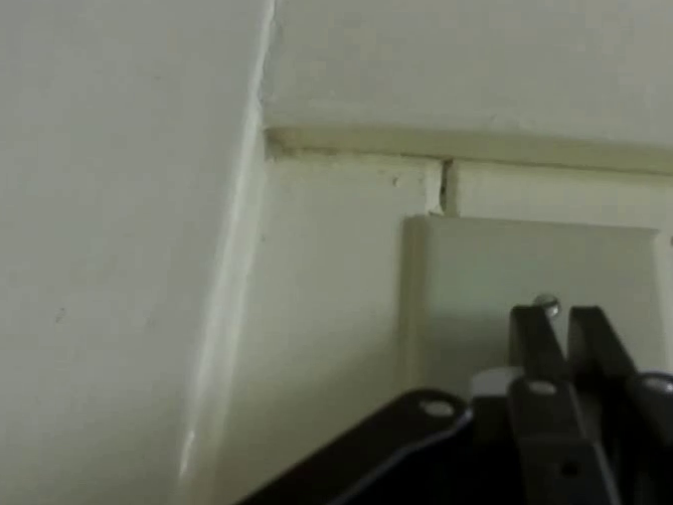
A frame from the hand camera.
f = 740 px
Estimate, in the real 3D scene, the distance from pixel 319,94 to pixel 140,309.
a. 0.034 m
b. 0.072 m
=> b
how far is pixel 44,336 from pixel 323,39 in real life
a. 0.103 m
b. 0.050 m
=> a
From the camera, how far is pixel 44,336?
a. 0.405 m
b. 0.259 m
c. 0.165 m
d. 0.633 m
=> c
